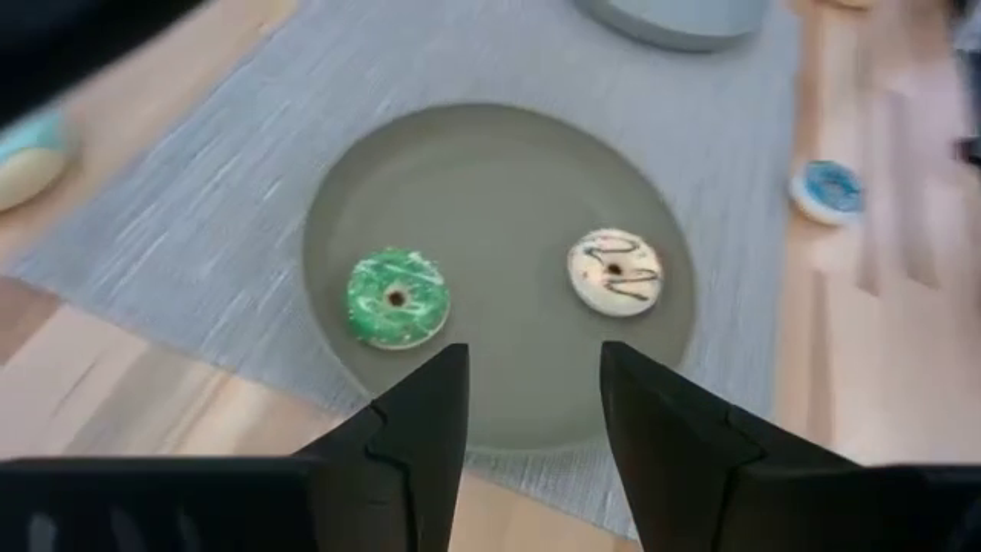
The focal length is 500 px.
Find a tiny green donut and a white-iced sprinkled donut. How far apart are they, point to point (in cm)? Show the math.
Tiny green donut: pixel (396, 285), depth ~ 23.1 cm
White-iced sprinkled donut: pixel (615, 266), depth ~ 26.0 cm
Gap in the image plane ~ 10.9 cm
Depth gap = 26.0 - 23.1 = 2.9 cm
Total distance = sqrt(gap in the image plane**2 + depth gap**2) = sqrt(10.9**2 + 2.9**2) = 11.3 cm
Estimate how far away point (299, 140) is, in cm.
28.6
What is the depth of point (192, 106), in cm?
28.3
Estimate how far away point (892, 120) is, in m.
0.417
